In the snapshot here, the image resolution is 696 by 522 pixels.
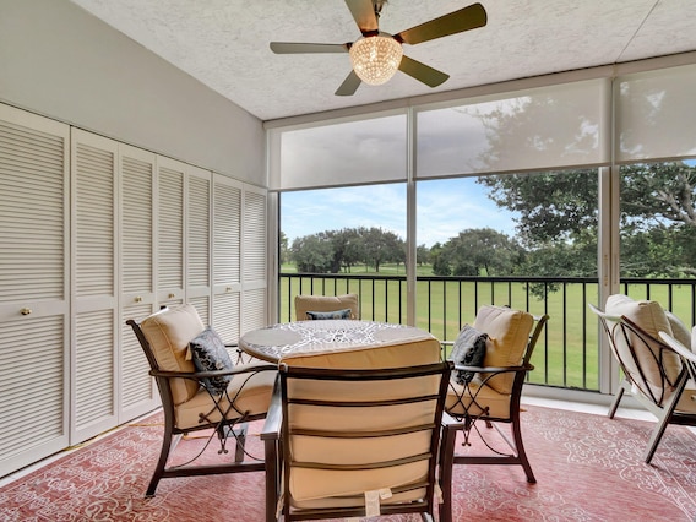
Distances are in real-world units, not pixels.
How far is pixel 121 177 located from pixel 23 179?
568mm

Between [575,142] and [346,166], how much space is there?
2.04m

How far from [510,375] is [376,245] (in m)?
2.11

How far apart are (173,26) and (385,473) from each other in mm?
2907

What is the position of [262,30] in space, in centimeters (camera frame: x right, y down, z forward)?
(-58, -158, 247)

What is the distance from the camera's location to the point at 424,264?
3.49m

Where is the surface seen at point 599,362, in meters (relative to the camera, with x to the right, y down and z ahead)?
(2.07, 0.83, 2.93)

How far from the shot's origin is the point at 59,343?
2.18 m

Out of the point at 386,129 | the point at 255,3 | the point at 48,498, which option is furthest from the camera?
the point at 386,129

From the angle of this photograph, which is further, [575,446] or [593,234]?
[593,234]

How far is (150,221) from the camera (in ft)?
8.99

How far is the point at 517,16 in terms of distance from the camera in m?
2.32

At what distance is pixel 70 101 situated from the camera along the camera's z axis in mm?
2227

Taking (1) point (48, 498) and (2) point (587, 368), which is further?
(2) point (587, 368)

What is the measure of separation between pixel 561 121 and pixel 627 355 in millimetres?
1929

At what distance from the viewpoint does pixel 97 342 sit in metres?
2.39

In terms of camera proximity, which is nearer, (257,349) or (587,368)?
(257,349)

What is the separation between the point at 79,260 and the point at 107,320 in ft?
1.46

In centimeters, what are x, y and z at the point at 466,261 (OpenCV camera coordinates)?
(114, 1, 346)

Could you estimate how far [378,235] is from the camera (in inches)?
148

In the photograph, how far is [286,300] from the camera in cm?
416

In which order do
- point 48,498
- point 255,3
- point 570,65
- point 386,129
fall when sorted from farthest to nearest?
point 386,129 → point 570,65 → point 255,3 → point 48,498

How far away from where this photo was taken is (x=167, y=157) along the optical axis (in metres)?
2.87
